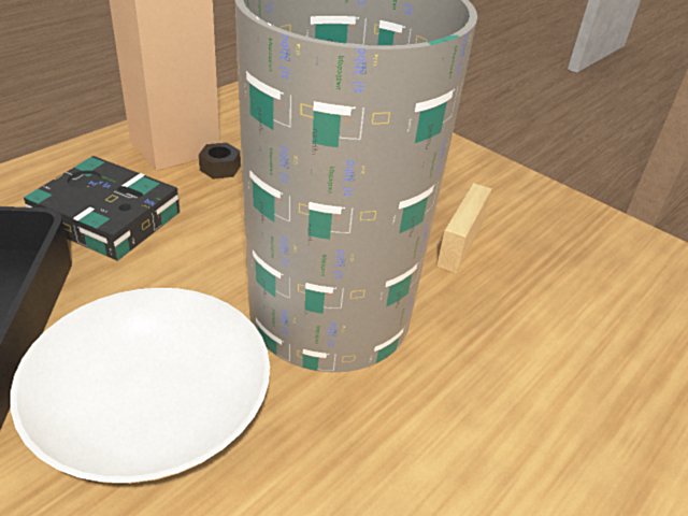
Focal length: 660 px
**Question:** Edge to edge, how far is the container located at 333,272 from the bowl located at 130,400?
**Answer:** 0.010 meters

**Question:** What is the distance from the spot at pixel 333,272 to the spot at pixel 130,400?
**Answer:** 0.143 meters

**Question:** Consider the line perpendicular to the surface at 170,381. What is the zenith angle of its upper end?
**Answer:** 0 degrees

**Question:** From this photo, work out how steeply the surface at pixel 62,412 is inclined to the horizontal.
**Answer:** 32 degrees

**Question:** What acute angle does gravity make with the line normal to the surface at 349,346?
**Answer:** 89 degrees

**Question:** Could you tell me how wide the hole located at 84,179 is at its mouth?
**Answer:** 0.026 meters

